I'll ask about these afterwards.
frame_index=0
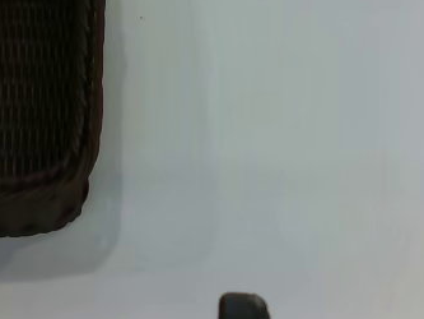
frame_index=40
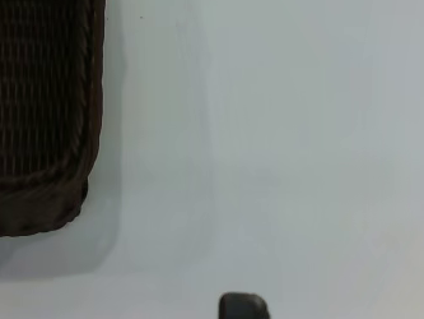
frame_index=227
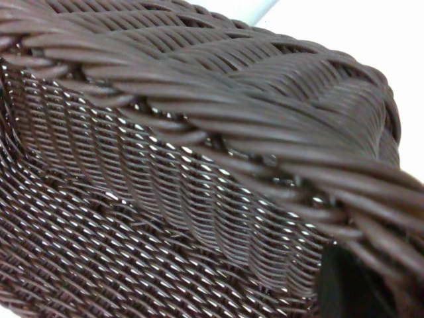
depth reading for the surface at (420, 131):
37.0 centimeters
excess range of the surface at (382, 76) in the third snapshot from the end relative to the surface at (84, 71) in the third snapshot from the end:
11.0 centimeters
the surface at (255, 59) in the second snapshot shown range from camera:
58.8 centimeters
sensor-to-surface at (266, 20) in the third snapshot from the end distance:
60.9 centimeters
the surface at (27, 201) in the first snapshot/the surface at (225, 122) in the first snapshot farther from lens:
the surface at (225, 122) in the first snapshot
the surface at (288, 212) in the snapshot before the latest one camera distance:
52.0 centimeters
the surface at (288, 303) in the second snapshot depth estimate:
48.7 centimeters
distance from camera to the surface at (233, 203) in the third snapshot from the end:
52.2 centimeters
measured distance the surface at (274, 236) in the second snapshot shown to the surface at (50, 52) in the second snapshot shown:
22.5 centimeters
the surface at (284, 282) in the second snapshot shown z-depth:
49.4 centimeters
